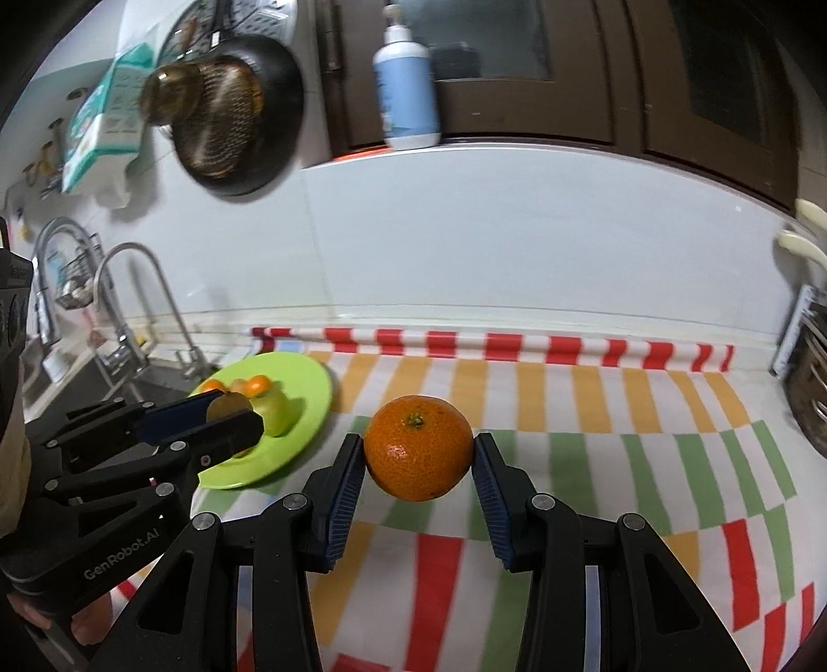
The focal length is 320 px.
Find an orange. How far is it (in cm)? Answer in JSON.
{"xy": [417, 439], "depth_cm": 10.6}
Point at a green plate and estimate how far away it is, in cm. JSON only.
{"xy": [305, 381], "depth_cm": 36.9}
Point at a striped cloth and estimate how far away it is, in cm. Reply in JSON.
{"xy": [670, 446], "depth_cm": 24.2}
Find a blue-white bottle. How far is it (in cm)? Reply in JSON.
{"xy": [397, 92], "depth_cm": 25.1}
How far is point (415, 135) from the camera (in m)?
0.28
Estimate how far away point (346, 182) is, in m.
0.32
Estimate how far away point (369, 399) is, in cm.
35.5
